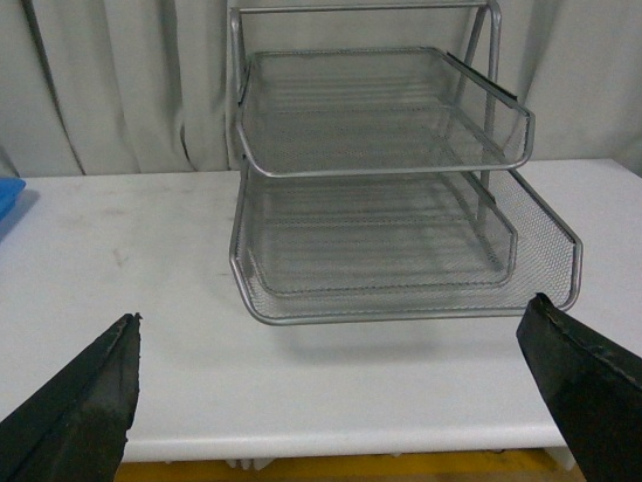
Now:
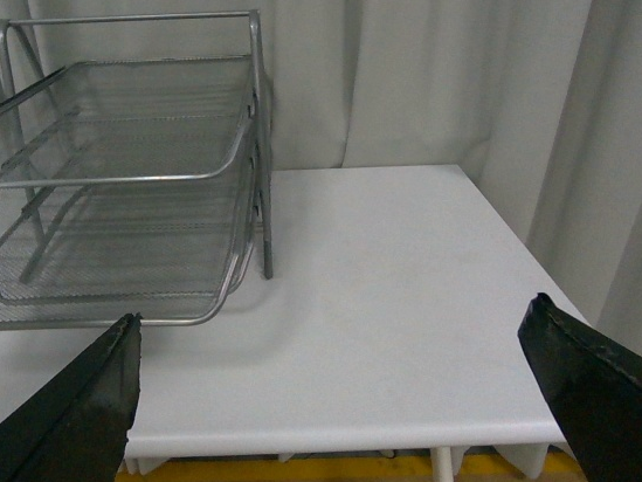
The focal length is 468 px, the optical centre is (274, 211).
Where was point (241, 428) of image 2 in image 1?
[242, 427]
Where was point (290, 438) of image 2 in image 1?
[291, 437]
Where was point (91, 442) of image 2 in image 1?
on the gripper
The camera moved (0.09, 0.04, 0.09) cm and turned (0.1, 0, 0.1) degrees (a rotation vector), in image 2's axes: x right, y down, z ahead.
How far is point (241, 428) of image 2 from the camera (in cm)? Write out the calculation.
Match in image 1: (242, 427)
Lens distortion: small
With the camera's turn undone = (242, 427) rotated by (-0.1, 0, -0.1) degrees = (242, 428)
Shift in x = 242 − 241 = 1 px, too small to triangulate
Depth ≈ 36.9 cm
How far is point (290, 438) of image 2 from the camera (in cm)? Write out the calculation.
Match in image 1: (291, 437)
Lens distortion: small
With the camera's turn undone = (291, 437) rotated by (-0.1, 0, -0.1) degrees = (291, 438)
Shift in x = 291 − 290 = 1 px, too small to triangulate
Depth ≈ 36.0 cm
